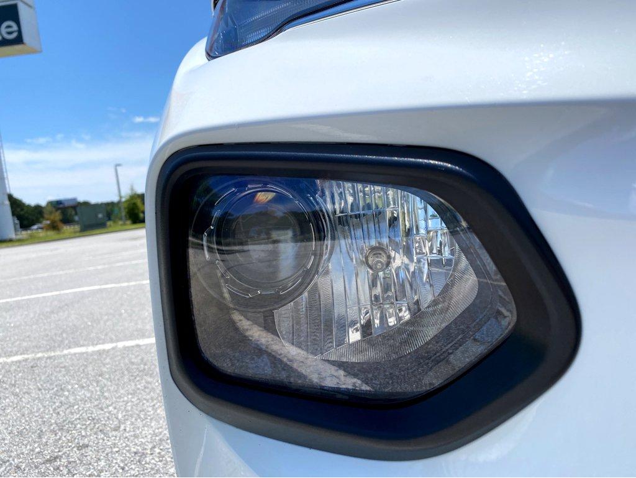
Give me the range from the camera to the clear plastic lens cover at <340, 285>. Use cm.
Its depth is about 42.9cm.
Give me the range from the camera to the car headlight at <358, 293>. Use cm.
Its depth is about 42.8cm.
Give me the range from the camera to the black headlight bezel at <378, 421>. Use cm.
Its depth is about 42.3cm.
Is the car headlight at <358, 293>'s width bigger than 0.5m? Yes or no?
No.
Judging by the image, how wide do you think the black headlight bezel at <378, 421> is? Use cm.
roughly 31.4cm
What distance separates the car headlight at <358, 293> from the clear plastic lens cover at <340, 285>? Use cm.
The distance is about 1.4cm.
